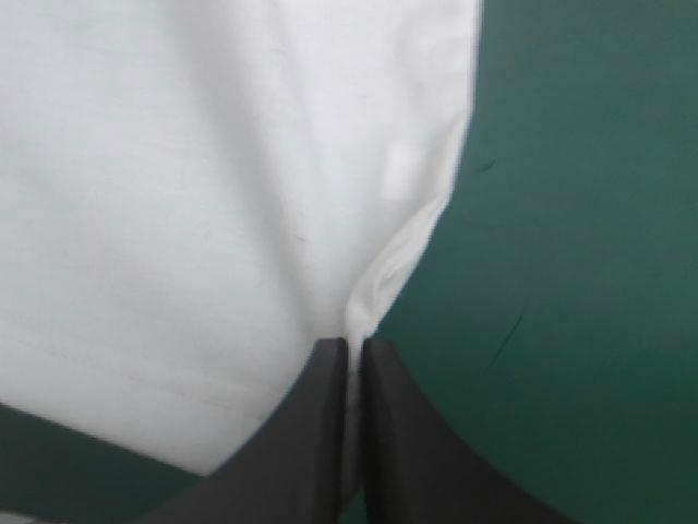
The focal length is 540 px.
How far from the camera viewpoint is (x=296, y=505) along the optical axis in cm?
6.2

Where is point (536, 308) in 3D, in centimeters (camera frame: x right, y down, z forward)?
(8.3, 3.2, 23.9)

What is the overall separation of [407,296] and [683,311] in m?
0.12

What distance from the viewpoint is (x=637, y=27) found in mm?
223

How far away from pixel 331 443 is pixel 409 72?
16.3 cm

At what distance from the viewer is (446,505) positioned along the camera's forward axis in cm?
6.3

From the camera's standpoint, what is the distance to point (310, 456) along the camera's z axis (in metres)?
0.07

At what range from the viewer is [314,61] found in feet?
0.68

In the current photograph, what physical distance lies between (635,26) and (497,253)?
4.25 inches

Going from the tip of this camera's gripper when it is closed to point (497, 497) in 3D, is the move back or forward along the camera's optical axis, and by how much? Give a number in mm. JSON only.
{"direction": "back", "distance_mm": 57}

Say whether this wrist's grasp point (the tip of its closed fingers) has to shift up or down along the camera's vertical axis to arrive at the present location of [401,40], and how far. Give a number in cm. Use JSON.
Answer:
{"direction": "up", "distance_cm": 10.7}

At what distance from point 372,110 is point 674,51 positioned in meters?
0.13

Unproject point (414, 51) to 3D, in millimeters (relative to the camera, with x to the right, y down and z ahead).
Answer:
(26, -71, 209)

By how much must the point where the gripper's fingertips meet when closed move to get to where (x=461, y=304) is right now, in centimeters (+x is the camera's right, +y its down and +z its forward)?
(4.9, -0.2, 11.5)

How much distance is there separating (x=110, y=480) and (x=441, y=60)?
222 millimetres

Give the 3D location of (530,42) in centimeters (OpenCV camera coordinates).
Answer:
(7.4, -7.9, 22.2)

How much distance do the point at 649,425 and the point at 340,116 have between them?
0.647 ft

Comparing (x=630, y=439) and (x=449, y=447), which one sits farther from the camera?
(x=630, y=439)

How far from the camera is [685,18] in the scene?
0.733 feet

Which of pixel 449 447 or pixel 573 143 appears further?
pixel 573 143

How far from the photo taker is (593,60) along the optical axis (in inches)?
8.82

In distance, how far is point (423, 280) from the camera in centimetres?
23.5

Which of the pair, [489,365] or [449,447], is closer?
[449,447]

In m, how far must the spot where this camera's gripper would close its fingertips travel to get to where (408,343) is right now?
0.12

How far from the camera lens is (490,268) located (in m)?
0.24
